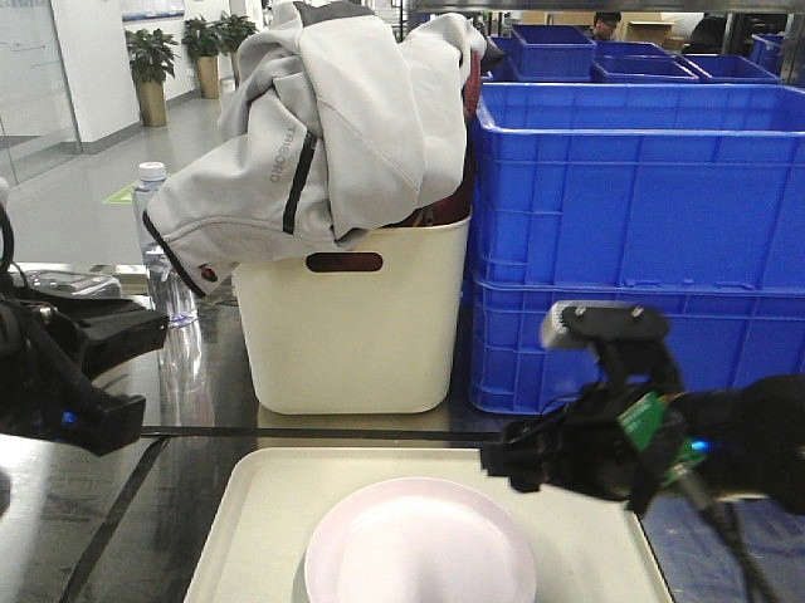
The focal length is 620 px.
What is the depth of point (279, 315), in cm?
63.9
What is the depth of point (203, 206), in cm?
50.9
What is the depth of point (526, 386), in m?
0.693
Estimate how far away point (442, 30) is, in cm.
66.3
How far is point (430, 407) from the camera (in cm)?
70.1
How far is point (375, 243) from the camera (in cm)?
60.6
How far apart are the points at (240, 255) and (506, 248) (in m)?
0.261
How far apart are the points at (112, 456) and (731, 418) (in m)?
0.596
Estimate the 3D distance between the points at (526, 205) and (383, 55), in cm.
19.2
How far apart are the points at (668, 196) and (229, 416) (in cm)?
52.6
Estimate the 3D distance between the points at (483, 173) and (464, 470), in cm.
30.1
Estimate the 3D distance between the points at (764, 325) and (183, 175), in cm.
58.8
